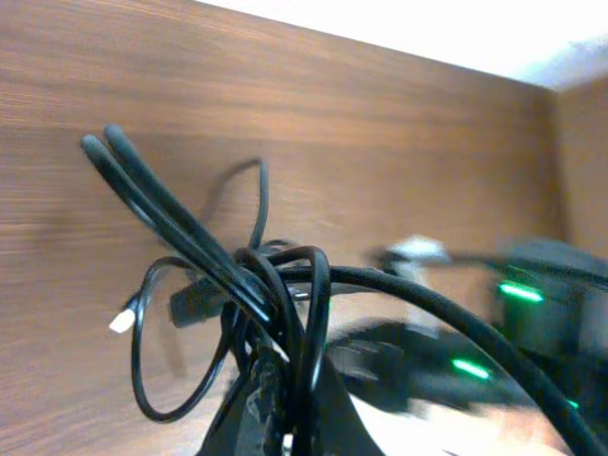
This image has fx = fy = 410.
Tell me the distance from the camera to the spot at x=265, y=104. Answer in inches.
Approximately 18.8 in.
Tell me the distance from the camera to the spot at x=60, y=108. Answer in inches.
Approximately 14.1 in.
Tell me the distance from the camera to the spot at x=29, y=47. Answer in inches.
Approximately 13.8 in.
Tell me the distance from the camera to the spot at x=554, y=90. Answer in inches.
Approximately 35.0 in.
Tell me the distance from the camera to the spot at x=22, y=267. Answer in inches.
Approximately 13.1 in.
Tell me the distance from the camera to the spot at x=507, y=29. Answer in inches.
Approximately 23.2 in.
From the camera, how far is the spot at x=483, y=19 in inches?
It's roughly 21.8 in from the lens.
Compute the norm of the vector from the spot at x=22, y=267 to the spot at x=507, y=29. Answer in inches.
About 26.2 in.
